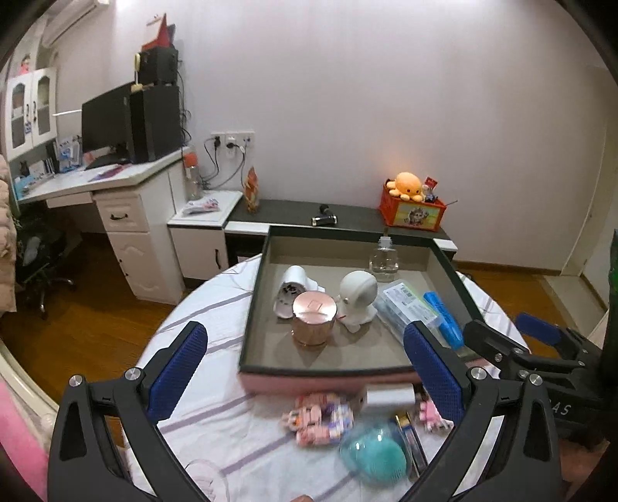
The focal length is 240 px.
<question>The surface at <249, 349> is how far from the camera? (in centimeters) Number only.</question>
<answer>21</answer>
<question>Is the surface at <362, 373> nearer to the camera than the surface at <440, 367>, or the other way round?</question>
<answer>surface at <440, 367></answer>
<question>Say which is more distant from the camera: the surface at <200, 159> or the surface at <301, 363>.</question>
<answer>surface at <200, 159></answer>
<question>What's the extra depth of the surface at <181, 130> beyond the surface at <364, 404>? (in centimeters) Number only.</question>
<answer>88</answer>
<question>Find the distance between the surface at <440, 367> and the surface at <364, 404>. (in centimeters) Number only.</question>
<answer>14</answer>
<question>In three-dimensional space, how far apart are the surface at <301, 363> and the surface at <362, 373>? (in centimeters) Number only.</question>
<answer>8</answer>
